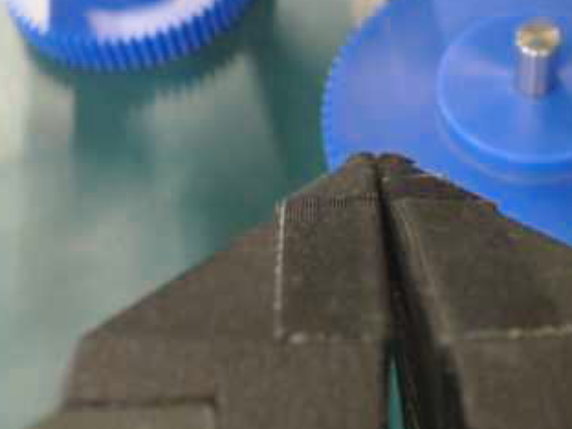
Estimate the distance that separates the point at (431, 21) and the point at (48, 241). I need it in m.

Around 0.147 m, point to point.

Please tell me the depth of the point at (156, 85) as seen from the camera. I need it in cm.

Maybe 43.3 cm.

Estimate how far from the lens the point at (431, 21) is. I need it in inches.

14.1 in, roughly.

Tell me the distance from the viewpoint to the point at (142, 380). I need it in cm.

8.6 cm, roughly.

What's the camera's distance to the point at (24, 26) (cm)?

I'd estimate 44.5 cm.

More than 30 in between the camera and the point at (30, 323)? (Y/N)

N

